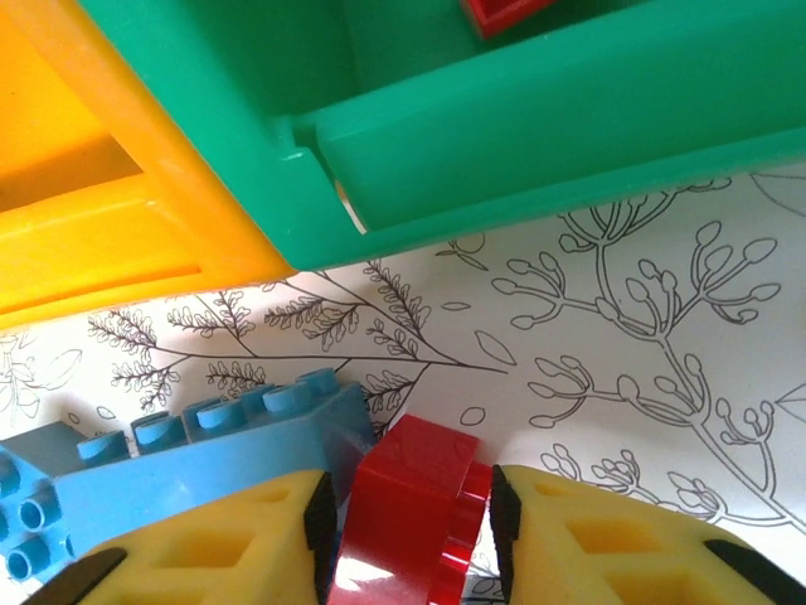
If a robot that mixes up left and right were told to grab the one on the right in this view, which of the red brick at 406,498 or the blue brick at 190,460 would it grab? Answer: the blue brick
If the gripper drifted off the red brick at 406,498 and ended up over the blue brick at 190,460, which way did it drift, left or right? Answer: left
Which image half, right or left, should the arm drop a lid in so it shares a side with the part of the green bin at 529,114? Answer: right
